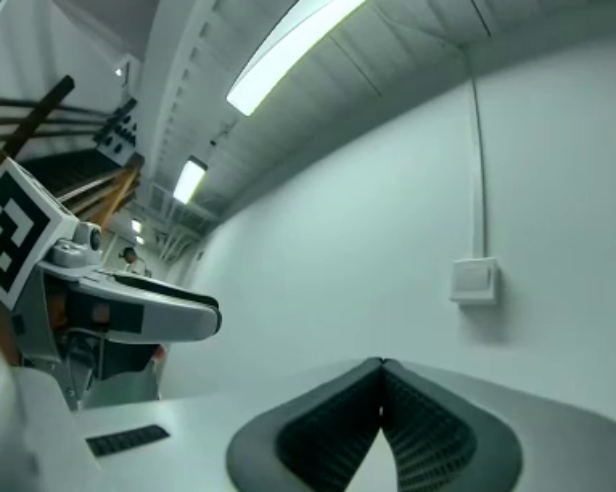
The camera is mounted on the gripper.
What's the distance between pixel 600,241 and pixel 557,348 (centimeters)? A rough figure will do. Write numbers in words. Twenty-one centimetres
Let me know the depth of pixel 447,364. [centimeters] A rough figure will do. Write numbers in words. Thirty-eight centimetres
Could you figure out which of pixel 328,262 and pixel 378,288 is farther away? Pixel 328,262
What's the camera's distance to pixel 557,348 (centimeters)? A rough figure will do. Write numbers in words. Twenty-three centimetres
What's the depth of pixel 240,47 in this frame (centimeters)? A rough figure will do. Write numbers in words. One hundred thirty-four centimetres
